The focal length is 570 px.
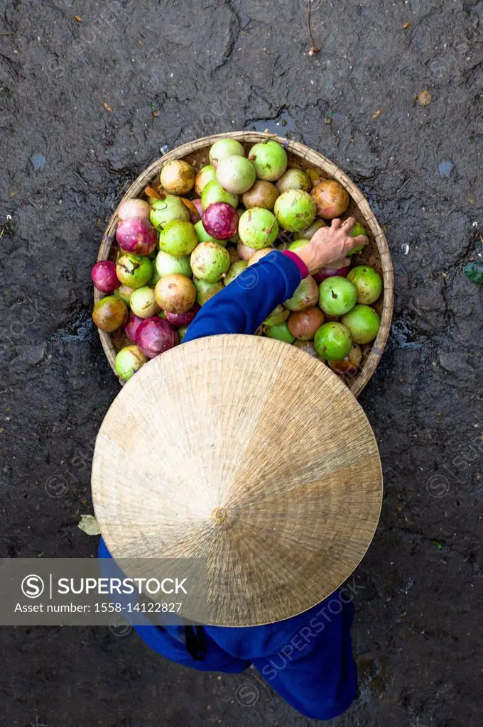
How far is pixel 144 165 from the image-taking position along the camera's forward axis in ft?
9.42

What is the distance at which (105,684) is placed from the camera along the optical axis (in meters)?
2.93

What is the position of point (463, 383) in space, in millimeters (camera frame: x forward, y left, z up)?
(2785, -1090, -99)

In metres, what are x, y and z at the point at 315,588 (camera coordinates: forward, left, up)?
(1.57, -0.20, -0.62)

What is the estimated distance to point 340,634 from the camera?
6.59ft

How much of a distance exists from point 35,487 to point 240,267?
5.21ft

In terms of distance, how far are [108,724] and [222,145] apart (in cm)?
291

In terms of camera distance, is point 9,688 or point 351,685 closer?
point 351,685

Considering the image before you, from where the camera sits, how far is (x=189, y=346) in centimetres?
160

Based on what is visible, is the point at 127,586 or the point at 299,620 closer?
the point at 299,620

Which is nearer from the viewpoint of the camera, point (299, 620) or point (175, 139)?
point (299, 620)

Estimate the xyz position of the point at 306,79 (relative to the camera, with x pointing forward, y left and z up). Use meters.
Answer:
(2.79, -0.32, 1.40)

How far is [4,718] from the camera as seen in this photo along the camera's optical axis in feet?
9.77

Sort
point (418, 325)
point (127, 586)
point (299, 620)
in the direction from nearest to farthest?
point (299, 620), point (127, 586), point (418, 325)

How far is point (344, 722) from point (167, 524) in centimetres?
207

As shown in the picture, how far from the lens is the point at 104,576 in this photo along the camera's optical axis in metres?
2.30

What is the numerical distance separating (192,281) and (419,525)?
1.64m

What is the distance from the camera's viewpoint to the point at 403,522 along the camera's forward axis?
282 centimetres

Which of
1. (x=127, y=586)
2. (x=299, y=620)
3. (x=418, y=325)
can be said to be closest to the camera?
(x=299, y=620)

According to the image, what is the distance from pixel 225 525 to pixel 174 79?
2337mm

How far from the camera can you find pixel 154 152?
9.41ft

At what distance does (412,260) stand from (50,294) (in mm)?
1806

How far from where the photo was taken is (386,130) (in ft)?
9.08
